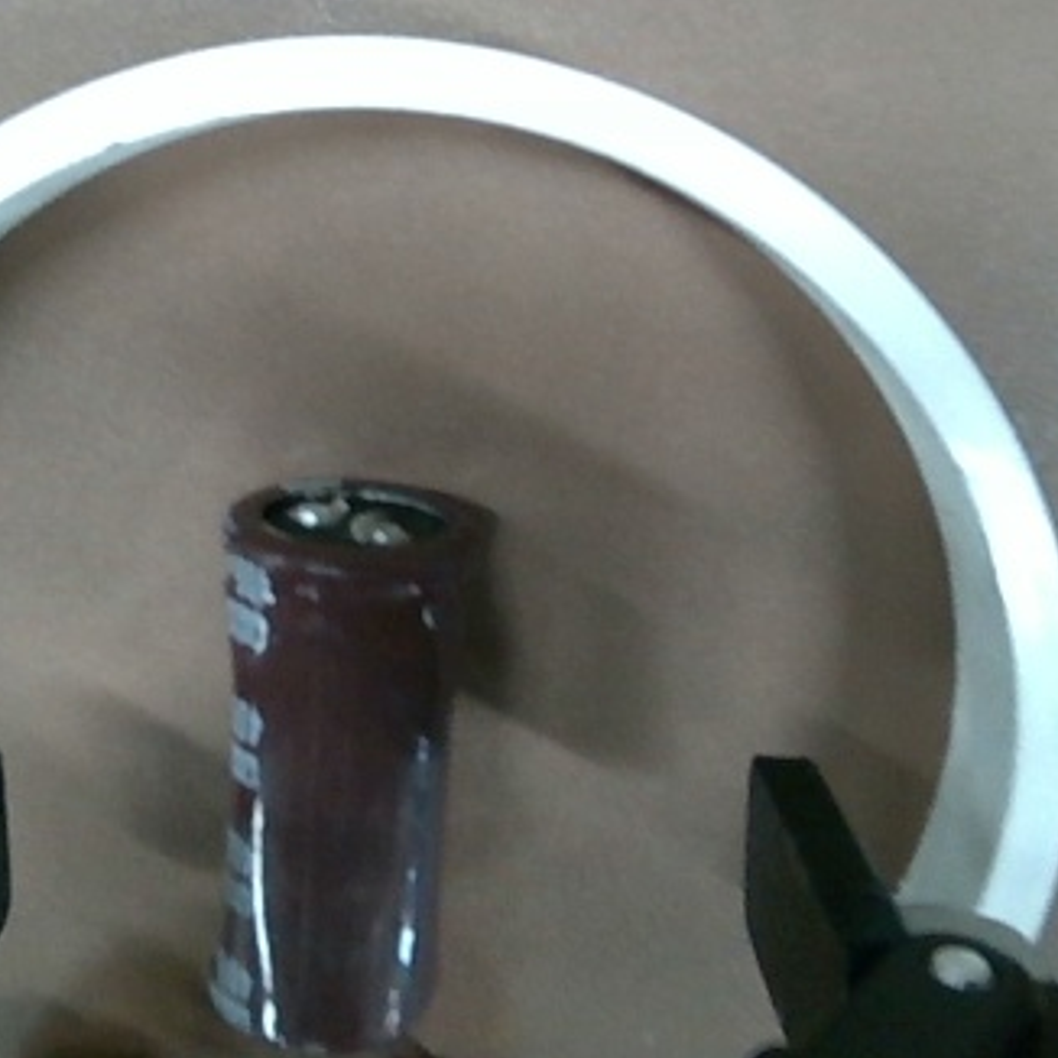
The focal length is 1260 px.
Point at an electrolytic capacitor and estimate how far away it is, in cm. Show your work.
Pixel: (339, 754)
Opposite edges: (343, 1053), (359, 482)
Apparent size = √((359 − 343)² + (1053 − 482)²) = 571 px
Real size ≈ 6.7 cm
Depth = focal length × real size ÷ apparent size = 1260 × 6.7 ÷ 571 = 14.8 cm
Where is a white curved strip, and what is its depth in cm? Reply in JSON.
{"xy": [381, 73], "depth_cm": 13.0}
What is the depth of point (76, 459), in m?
0.17
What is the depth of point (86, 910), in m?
0.18
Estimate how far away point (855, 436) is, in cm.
15.8
